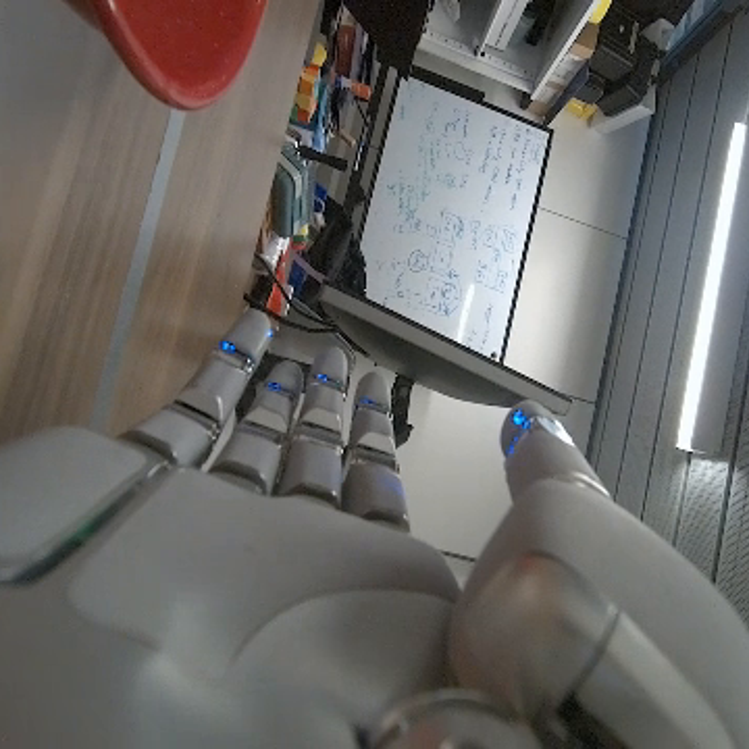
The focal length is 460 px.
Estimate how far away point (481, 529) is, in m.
2.518
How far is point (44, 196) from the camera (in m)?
0.164
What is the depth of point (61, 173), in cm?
17.1
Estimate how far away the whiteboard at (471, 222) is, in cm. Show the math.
Physical span ~ 73.4 cm
Edge pixels: (370, 199), (528, 235)
Apparent span = sqrt((528 - 370)**2 + (235 - 199)**2) = 162 px
Distance = focal length * physical span / apparent span = 460 * 73.4 / 162 = 208.4 cm
